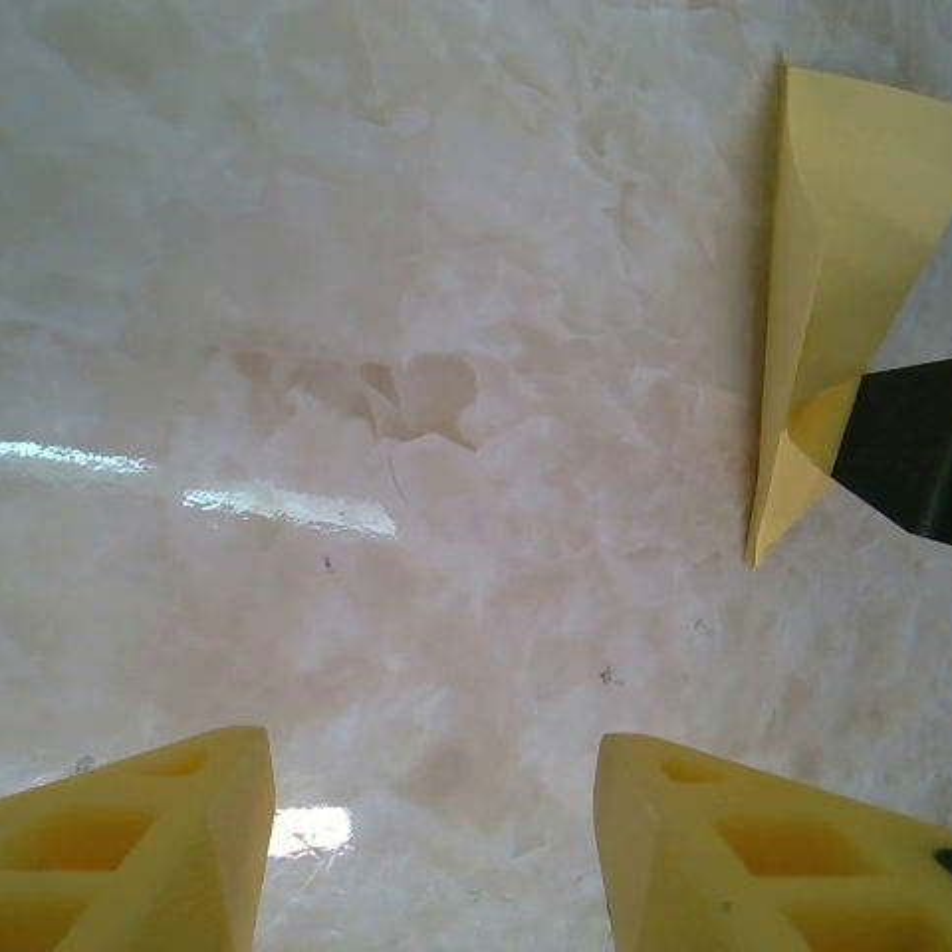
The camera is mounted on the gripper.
Operator: What left-right shift would put the TCP in line with the paper located at (881, 159)?
a. left by 18.6 centimetres
b. right by 18.6 centimetres
Robot: b
Operator: Where is the paper located at (881, 159) vertically relative to where my hand is pointing, in the wrist camera image?
a. up by 5.2 centimetres
b. down by 5.2 centimetres
Robot: a
Operator: How far away from the viewer does the paper located at (881, 159) sit?
a. 32.3 centimetres
b. 317.3 centimetres
c. 148.1 centimetres
d. 69.1 centimetres
Robot: a
